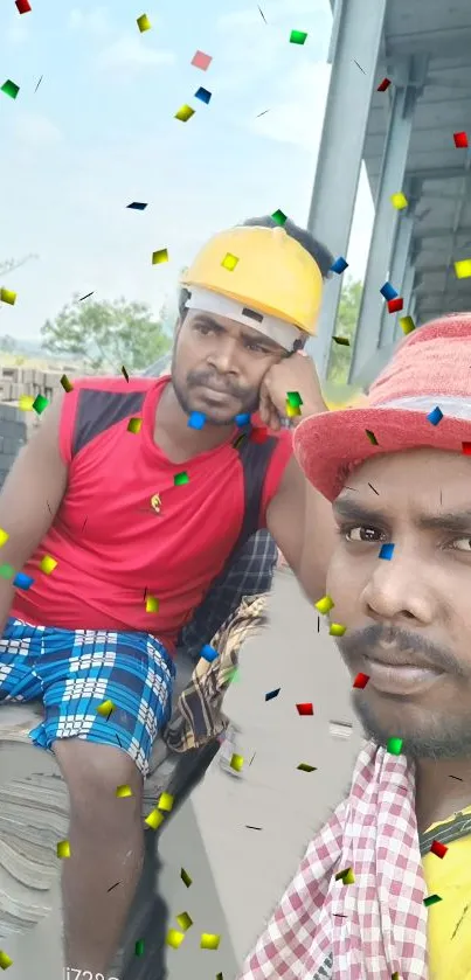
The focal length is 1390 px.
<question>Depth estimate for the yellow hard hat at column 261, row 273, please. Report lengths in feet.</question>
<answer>7.7 ft</answer>
